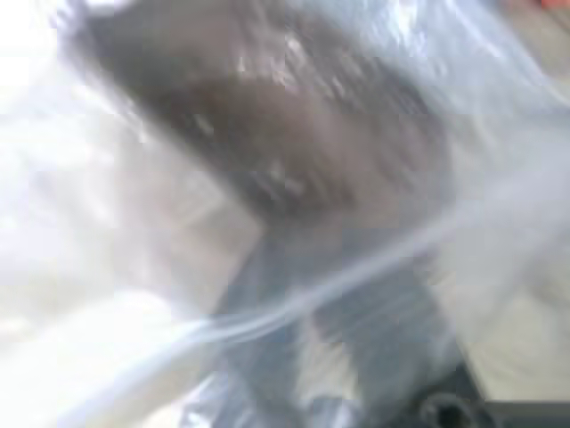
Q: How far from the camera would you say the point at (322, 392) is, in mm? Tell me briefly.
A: The camera is separated from the point at (322, 392) by 82mm.
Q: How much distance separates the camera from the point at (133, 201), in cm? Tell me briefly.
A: The camera is separated from the point at (133, 201) by 14.3cm.
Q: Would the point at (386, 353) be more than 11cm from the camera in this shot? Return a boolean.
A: False
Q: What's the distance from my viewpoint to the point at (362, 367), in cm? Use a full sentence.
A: In camera coordinates, the point at (362, 367) has a depth of 8.1cm.
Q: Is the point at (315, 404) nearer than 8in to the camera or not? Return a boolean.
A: True
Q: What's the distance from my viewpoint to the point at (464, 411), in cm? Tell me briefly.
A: The point at (464, 411) sits 6.2cm from the camera.
